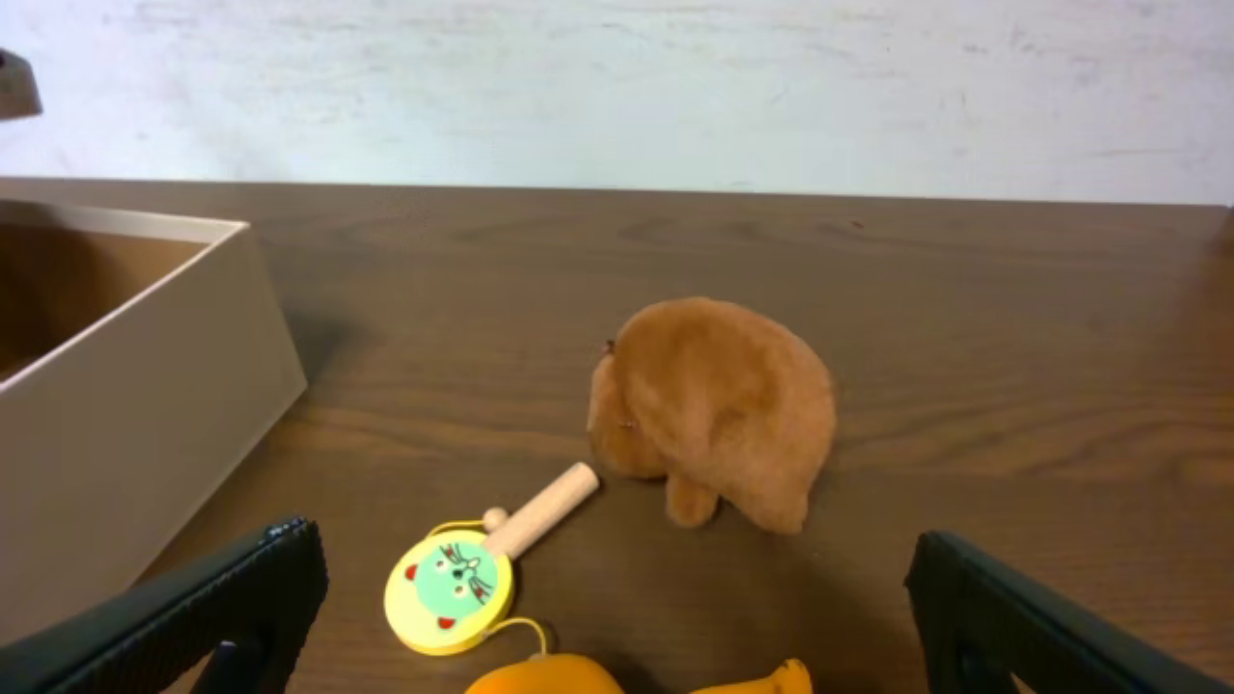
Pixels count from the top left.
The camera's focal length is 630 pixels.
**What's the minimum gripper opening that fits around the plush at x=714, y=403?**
around 106 mm

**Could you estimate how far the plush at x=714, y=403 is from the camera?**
around 245 mm

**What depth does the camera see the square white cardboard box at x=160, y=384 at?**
around 256 mm

